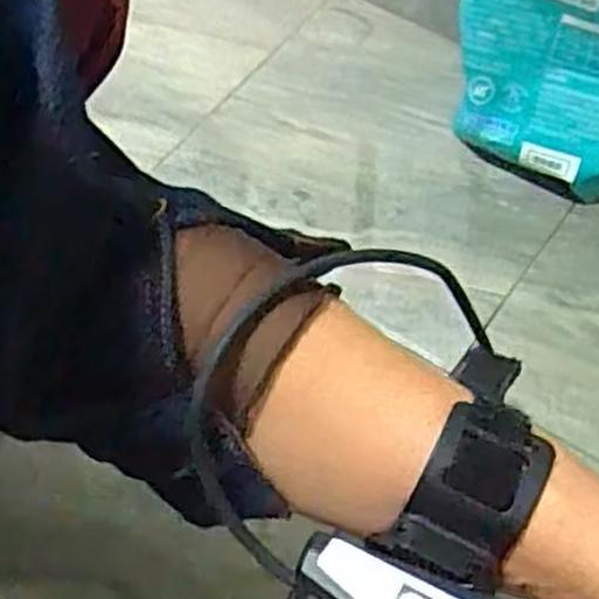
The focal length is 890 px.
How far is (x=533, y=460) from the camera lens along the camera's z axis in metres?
0.274

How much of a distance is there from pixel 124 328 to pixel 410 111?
1.784 feet

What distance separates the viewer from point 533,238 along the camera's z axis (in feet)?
2.285

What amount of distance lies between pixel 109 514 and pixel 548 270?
0.369 meters

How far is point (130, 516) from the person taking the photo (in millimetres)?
567

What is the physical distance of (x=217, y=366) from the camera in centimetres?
29.1

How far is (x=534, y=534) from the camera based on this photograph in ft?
0.881

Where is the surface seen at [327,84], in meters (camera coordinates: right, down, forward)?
(0.026, -0.190, 0.807)

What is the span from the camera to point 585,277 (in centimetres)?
67.0

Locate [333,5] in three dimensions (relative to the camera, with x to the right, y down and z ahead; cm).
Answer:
(3.3, -27.6, 85.9)

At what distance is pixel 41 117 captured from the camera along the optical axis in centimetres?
26.3

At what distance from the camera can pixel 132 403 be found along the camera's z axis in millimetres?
294

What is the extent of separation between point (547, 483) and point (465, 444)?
0.028 metres

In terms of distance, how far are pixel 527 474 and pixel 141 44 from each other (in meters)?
0.676

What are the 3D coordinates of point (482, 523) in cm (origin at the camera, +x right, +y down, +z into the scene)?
(5.8, 7.1, 27.3)

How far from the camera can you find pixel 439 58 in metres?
0.800
